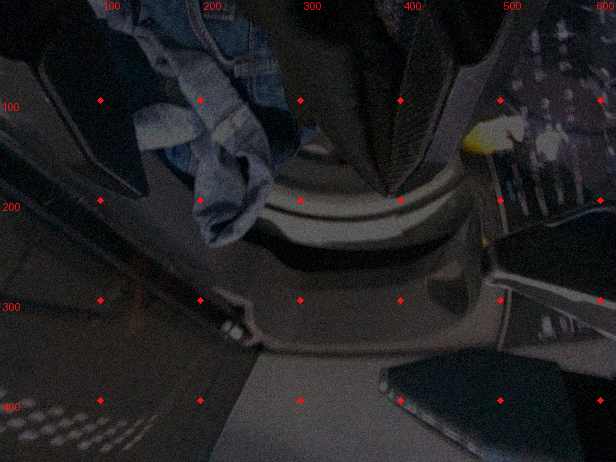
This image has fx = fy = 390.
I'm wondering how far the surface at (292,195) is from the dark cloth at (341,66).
0.349 m.
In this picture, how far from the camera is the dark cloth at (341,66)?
0.102 m.
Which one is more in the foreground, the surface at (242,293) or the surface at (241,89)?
The surface at (241,89).
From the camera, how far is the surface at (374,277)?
0.416 m.
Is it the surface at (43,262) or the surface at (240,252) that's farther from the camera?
The surface at (240,252).
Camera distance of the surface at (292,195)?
0.450 m.
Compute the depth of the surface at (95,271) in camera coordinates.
0.343 m.
